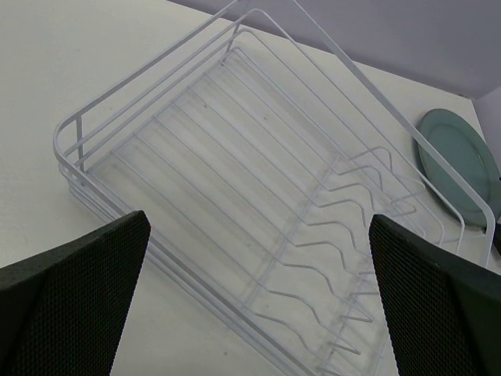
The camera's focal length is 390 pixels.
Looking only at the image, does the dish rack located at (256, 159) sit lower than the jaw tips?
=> no
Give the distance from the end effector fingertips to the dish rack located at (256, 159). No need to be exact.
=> 32 centimeters
